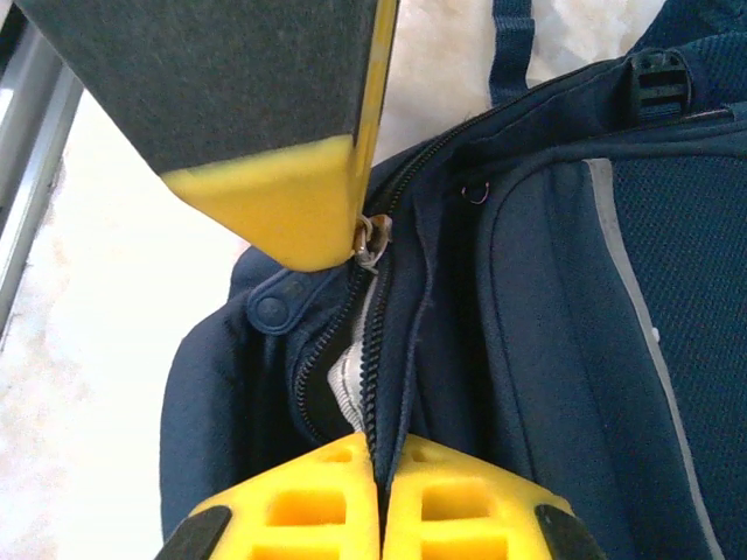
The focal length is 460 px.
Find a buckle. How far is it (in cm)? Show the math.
Position in the image: (660, 84)
Endpoints: (632, 88), (691, 88)
Span in the image = 691 − 632 = 59 px
Physical span ≈ 2.2 cm
Depth = focal length × physical span ÷ span in the image = 460 × 2.2 ÷ 59 = 17.2 cm
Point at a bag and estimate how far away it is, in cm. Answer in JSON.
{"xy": [545, 323], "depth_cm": 12.7}
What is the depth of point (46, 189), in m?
0.221
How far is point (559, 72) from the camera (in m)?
0.268
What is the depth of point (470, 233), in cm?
13.8
